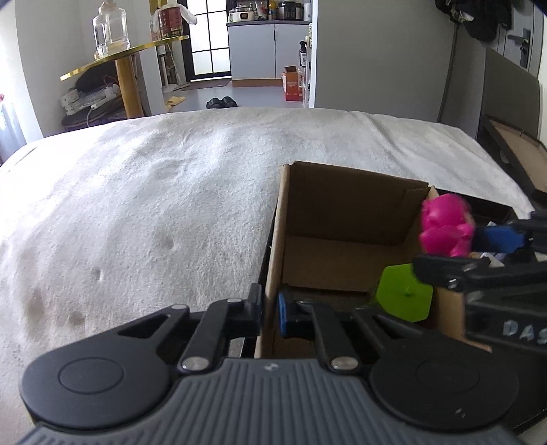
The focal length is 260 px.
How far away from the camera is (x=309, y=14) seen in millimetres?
1839

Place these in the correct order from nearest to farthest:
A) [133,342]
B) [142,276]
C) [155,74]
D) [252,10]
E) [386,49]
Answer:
[133,342] < [142,276] < [386,49] < [155,74] < [252,10]

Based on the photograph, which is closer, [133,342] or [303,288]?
[133,342]

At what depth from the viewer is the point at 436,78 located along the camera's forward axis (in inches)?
44.82

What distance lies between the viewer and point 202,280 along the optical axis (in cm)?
24.4

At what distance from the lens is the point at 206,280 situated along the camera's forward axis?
243mm

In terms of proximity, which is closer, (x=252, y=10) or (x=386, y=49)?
(x=386, y=49)

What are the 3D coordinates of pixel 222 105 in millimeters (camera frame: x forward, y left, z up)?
(1835, 372, 963)

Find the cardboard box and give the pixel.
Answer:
(274, 260)

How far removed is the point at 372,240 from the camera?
256 millimetres

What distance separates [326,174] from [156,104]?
1.738m

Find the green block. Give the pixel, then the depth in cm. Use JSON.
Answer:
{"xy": [403, 294], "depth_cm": 17.2}

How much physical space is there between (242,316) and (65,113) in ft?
5.504

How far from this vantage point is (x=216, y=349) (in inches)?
2.59

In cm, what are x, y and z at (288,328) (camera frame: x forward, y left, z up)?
(9.4, -0.7, -4.0)

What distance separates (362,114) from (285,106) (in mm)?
1440

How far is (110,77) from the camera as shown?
1082mm

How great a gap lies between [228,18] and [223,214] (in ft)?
8.928

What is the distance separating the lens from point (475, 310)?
0.069 meters
